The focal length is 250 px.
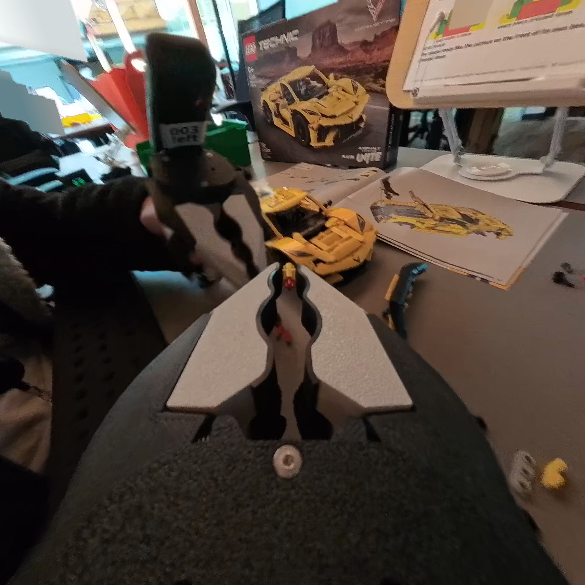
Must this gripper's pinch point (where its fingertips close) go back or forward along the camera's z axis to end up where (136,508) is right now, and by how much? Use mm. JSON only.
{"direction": "back", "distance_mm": 109}

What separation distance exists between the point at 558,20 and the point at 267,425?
50.5 cm

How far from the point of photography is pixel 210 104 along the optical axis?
0.644 feet

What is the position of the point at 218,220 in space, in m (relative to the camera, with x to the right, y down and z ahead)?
(-0.071, -0.069, 0.232)

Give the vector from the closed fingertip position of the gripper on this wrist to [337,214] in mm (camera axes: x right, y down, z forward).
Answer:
(60, -87, 169)

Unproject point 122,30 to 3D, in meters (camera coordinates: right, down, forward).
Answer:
(-2.911, -4.475, 4.199)

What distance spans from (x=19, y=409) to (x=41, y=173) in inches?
58.57

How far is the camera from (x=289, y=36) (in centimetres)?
50.3

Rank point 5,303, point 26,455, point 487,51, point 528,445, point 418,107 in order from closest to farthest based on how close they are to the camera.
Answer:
point 528,445 → point 26,455 → point 5,303 → point 487,51 → point 418,107

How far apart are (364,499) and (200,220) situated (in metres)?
0.205

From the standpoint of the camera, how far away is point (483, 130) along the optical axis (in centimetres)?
187.0

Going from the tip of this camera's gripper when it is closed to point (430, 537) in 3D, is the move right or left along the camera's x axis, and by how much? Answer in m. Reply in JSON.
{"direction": "right", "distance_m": 0.024}

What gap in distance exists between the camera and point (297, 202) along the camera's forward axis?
0.321 meters

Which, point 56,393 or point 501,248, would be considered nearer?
point 56,393

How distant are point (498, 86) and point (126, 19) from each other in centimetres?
669.7

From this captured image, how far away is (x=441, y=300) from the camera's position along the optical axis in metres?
0.249

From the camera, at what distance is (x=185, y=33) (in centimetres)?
417.8

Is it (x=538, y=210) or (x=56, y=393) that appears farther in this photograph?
(x=538, y=210)

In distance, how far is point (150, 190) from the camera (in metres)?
0.204

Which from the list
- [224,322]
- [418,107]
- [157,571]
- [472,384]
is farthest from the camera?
[418,107]

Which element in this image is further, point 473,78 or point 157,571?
point 473,78

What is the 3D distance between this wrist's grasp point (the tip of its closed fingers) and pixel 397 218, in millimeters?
282

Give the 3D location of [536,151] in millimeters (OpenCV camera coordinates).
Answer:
(2029, -1170, 2042)

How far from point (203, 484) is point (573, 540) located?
0.198 meters

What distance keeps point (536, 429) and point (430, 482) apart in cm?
18.2

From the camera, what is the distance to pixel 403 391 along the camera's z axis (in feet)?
0.220

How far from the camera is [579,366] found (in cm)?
18.3
